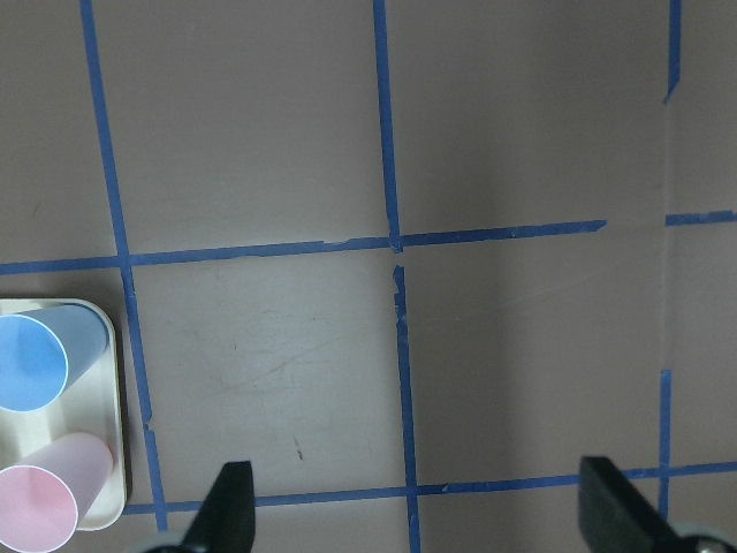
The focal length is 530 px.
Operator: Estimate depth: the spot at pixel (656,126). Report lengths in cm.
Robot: 45.6 cm
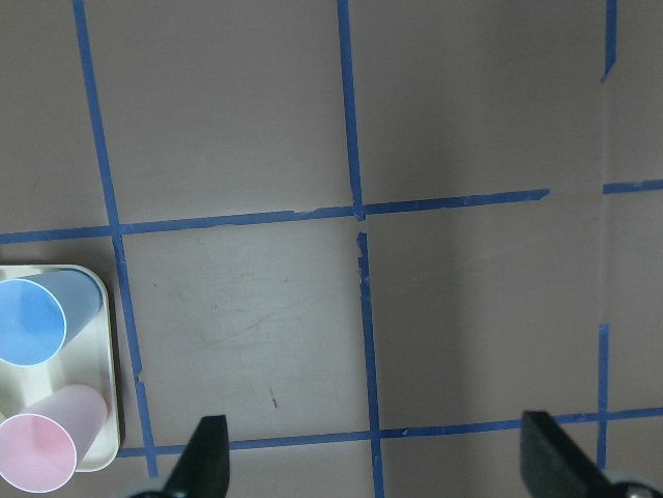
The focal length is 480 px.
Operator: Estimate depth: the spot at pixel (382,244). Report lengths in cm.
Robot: 47.5 cm
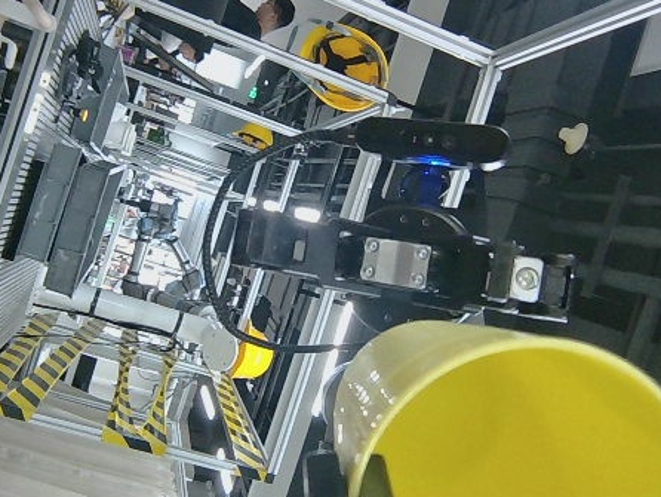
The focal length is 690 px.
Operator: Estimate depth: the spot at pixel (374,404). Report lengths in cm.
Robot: 14.9 cm
